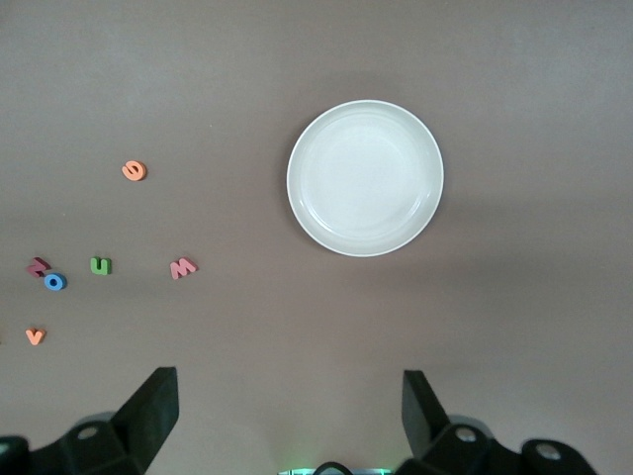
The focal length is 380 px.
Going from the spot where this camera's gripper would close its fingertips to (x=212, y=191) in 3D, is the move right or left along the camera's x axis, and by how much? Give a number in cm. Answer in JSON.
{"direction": "left", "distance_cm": 13.1}

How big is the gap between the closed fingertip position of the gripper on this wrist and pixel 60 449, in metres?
0.09

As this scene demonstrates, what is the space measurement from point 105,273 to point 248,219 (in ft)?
0.72

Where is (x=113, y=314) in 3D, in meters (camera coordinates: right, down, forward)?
(-0.304, 0.111, 0.562)

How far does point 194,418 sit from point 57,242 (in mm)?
340

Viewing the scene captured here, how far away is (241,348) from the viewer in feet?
1.90

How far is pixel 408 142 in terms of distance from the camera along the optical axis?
48.1 cm

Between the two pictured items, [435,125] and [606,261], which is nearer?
[435,125]

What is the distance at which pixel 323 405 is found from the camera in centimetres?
61.0

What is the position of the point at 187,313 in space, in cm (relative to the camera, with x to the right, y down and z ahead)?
(-19.4, 10.9, 56.2)

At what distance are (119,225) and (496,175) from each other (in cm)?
51.4

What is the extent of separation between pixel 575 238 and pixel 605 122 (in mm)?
156

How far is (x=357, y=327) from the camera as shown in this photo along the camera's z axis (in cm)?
56.9

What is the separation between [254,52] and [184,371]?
1.539 feet

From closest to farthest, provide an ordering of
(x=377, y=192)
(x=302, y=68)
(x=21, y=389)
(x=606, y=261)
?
(x=302, y=68)
(x=377, y=192)
(x=606, y=261)
(x=21, y=389)

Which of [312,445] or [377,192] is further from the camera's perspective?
[312,445]

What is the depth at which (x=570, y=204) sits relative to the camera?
1.694 ft

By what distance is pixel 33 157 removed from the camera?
0.50 m

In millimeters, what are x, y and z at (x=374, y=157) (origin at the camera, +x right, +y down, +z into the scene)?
(71, -105, 493)

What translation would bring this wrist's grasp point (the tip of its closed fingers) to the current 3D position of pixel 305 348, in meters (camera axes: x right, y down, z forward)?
(-0.010, 0.106, 0.416)

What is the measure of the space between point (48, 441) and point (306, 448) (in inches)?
16.79

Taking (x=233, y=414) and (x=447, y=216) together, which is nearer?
(x=447, y=216)

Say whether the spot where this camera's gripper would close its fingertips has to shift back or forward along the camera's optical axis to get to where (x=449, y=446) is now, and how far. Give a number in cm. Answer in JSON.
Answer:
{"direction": "back", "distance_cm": 6.4}

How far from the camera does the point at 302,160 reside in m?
0.48

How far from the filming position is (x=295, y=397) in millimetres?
606

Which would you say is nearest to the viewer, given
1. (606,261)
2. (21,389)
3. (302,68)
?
(302,68)

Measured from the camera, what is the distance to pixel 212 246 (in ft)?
1.75
